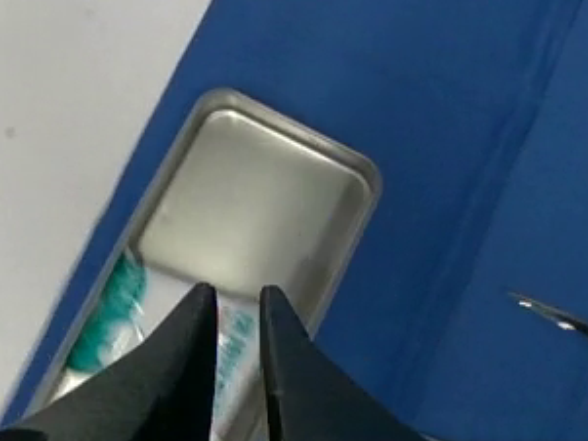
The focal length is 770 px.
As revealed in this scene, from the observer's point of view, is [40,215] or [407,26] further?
[407,26]

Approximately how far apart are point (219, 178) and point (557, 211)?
0.158m

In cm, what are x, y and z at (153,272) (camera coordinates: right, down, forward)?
(-5.9, 2.2, 32.1)

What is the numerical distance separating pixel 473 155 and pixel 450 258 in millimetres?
50

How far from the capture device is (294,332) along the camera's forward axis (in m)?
0.117

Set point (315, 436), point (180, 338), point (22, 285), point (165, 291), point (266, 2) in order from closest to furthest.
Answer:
point (315, 436) < point (180, 338) < point (165, 291) < point (22, 285) < point (266, 2)

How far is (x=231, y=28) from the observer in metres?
0.364

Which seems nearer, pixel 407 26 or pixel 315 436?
pixel 315 436

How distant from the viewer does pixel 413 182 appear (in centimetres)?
35.8

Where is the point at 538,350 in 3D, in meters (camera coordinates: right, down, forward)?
(0.110, 0.059, 0.350)

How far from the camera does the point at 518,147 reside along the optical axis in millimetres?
364

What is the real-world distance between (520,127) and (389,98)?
0.208 feet

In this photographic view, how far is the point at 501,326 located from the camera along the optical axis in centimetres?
35.1

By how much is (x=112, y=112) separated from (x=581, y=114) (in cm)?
22.2

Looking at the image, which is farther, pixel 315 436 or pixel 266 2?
pixel 266 2

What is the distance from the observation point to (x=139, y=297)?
315 mm

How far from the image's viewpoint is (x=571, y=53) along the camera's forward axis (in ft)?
1.220

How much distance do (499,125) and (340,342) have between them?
12.7 cm

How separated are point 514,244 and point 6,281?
0.233 m

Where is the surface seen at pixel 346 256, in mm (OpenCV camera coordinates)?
(24, 16, 351)

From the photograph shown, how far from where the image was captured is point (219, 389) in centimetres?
32.0

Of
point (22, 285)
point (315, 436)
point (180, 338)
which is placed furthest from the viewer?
point (22, 285)

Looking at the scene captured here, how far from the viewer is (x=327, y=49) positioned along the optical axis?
0.365 metres
